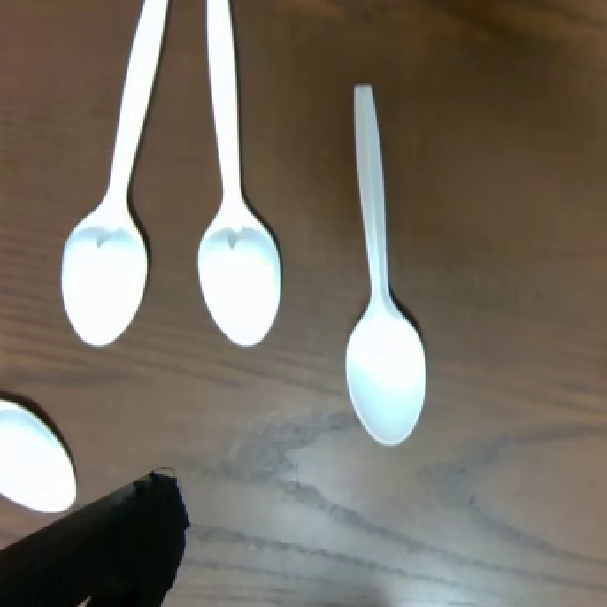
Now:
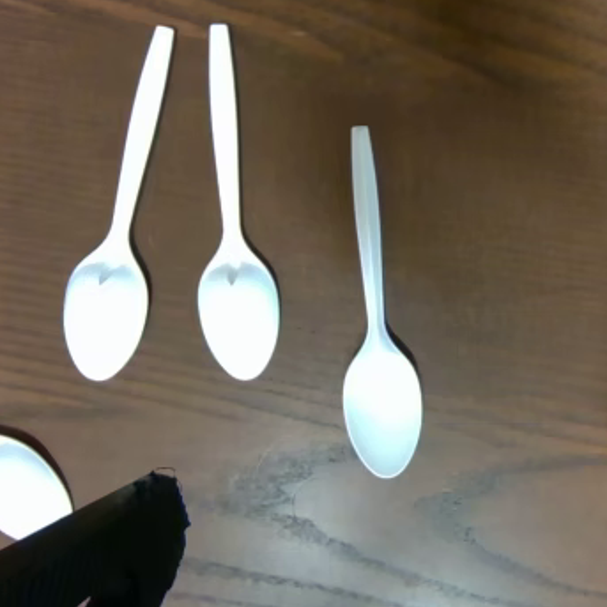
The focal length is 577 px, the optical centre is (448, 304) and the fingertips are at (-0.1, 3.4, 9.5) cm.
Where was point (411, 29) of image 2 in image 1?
out of view
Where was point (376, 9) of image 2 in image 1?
out of view
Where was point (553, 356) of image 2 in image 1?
[559, 324]
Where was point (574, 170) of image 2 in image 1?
[583, 133]
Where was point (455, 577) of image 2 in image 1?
[458, 545]
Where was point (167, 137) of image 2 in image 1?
[164, 94]
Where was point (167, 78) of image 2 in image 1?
[164, 32]
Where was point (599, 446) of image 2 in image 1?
[605, 416]
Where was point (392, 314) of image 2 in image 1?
[396, 280]
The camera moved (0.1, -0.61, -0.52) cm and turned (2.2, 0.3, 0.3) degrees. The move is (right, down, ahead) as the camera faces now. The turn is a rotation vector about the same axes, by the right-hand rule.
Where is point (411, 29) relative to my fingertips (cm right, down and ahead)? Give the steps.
Same point in image 1: out of view, so can't triangulate
Depth by eye ≈ 28.4 cm
Right of the camera = (x − centre x) × depth / focal length = (411 − 448) × 28.4 / 577 = -1.8 cm
Down from the camera = (y − centre y) × depth / focal length = (29 − 304) × 28.4 / 577 = -13.5 cm
From the fingertips = (right, down, depth) − fingertips = (-1.8, -13.5, 28.4) − (-0.1, 3.4, 9.5) = (-1.7, -16.9, 18.9) cm
Is that point where the fingertips would close? no
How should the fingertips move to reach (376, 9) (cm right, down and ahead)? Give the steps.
Same point in image 1: out of view, so can't triangulate
Depth by eye ≈ 28.2 cm
Right of the camera = (x − centre x) × depth / focal length = (376 − 448) × 28.2 / 577 = -3.5 cm
Down from the camera = (y − centre y) × depth / focal length = (9 − 304) × 28.2 / 577 = -14.4 cm
From the fingertips = (right, down, depth) − fingertips = (-3.5, -14.4, 28.2) − (-0.1, 3.4, 9.5) = (-3.4, -17.8, 18.7) cm
Is that point where the fingertips would close? no
